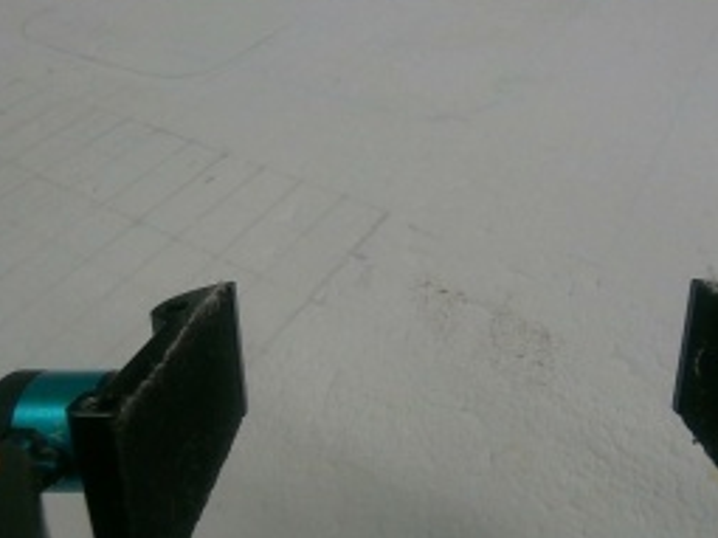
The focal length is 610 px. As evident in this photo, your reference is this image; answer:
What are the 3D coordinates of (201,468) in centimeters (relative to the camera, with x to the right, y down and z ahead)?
(-2.2, 2.8, 8.5)

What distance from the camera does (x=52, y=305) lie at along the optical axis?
20.4cm

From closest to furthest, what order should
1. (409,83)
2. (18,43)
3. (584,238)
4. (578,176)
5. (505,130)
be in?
(584,238) < (578,176) < (505,130) < (409,83) < (18,43)

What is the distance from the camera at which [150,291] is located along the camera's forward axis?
0.672 feet

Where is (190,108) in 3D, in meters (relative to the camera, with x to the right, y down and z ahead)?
(-0.076, -0.073, 0.287)

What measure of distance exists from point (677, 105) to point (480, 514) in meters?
0.208

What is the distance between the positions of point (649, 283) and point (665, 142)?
8.4 cm

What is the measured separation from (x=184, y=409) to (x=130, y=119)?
23.2 cm

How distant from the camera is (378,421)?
163 mm

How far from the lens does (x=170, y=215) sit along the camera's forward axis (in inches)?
9.16

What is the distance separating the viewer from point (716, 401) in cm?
8.5

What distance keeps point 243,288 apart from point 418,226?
6.4 cm

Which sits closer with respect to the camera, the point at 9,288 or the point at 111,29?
the point at 9,288

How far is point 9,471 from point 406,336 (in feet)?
0.432

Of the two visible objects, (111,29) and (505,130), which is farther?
(111,29)

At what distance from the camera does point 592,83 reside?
280 mm

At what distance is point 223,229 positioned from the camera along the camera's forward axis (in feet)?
0.736

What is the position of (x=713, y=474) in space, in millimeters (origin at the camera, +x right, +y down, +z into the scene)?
(88, 51, 144)

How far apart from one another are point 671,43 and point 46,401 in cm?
32.5

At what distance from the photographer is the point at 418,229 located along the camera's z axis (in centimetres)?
21.7

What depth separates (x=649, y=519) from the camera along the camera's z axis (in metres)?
0.138

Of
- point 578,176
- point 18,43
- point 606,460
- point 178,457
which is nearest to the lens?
point 178,457

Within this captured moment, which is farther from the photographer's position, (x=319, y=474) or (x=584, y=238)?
(x=584, y=238)
